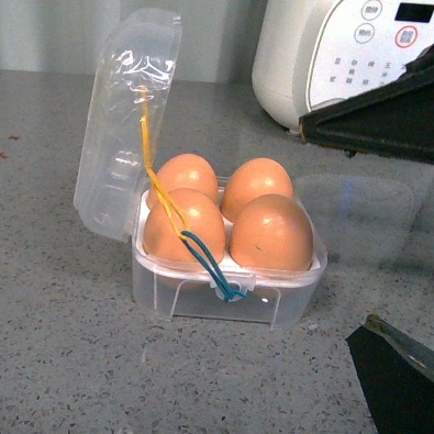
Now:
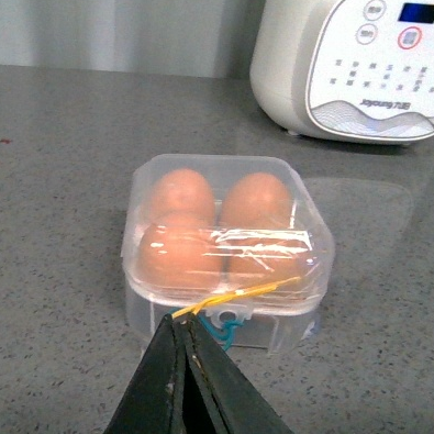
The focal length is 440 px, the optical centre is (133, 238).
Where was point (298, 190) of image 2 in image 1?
moved
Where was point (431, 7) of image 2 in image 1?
[426, 6]
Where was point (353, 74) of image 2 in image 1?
[352, 72]
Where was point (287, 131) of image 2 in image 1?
[288, 130]
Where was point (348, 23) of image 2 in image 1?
[347, 23]
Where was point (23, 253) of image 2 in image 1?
[32, 237]
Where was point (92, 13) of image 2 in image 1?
[98, 20]
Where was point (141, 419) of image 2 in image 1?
on the gripper
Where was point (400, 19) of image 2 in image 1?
[396, 18]
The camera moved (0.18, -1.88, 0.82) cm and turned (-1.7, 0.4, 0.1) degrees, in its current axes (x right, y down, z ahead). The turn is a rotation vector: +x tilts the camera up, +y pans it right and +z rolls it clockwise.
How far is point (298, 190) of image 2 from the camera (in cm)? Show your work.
Match in image 1: it moved, so can't triangulate
Estimated depth: about 24.5 cm
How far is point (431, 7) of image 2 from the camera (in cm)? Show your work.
Match in image 1: (426, 6)
Lens distortion: small
Without the rotation = (426, 6) rotated by (1.7, -0.4, -0.1) degrees = (426, -10)
Disparity in y = -10 - 7 = -17 px
Pixels from centre = -10 - 238 = -248 px
Depth = (focal length * move down - pixels from centre * move ahead) / disparity = (440 * (-1.88) - (-248) * 0.82) / (-17) = (-827.2 - (-203.36)) / (-17) = -623.84 / (-17) = 36.7 cm
